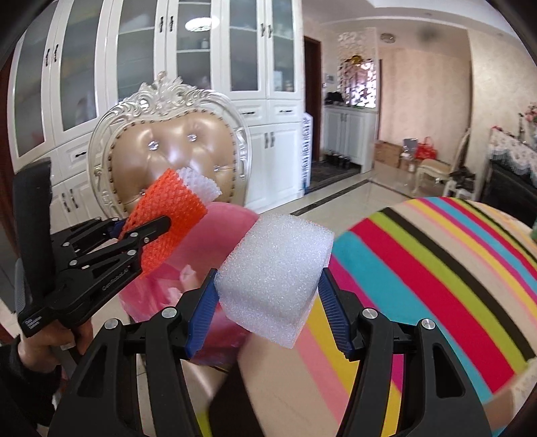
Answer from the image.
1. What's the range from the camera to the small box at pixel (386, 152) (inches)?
130.3 in or so.
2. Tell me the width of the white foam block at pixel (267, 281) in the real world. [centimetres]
Just about 5.2 cm.
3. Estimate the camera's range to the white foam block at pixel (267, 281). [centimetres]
10.3 cm or so.
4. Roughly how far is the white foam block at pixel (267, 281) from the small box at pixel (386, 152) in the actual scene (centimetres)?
The distance is about 410.7 cm.
